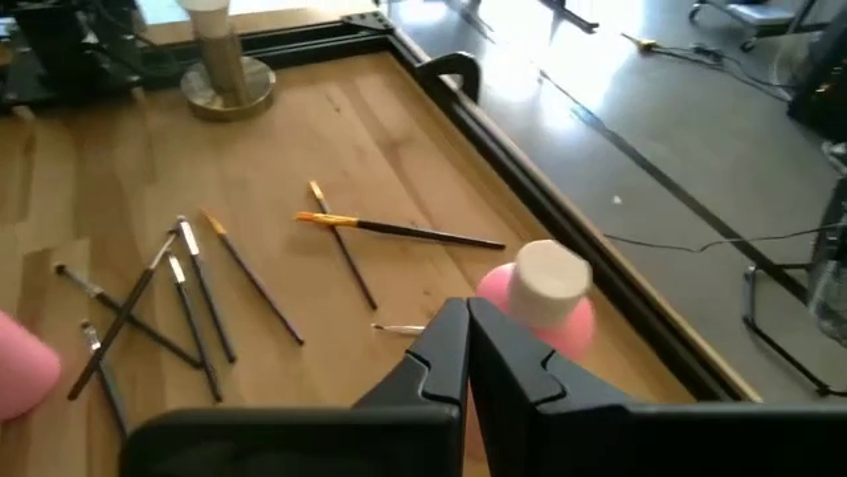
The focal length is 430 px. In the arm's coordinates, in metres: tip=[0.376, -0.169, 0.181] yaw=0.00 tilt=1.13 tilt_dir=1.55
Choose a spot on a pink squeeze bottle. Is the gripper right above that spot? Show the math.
Pink squeeze bottle: at (541, 298)
Going straight down, the gripper lands: below the picture
Gap right in the picture: about 0.028 m
Gap up in the picture: about 0.025 m
Picture right, in the arm's axes = (cos(yaw), sin(yaw)) = (cos(0.00), sin(0.00)) = (1.000, 0.000)
Picture up, in the arm's axes = (-sin(yaw), cos(yaw)) = (0.000, 1.000)
Move = gap right * picture right + gap up * picture up = 0.028 * (1.000, 0.000) + 0.025 * (0.000, 1.000) = (0.028, 0.025) m
New position = tip + move = (0.376, -0.169) + (0.028, 0.025) = (0.404, -0.144) m
Distance to move = sqrt(0.028^2 + 0.025^2) = 0.038 m
Lined up (within 0.02 m)? 0.038 >= 0.02, so no
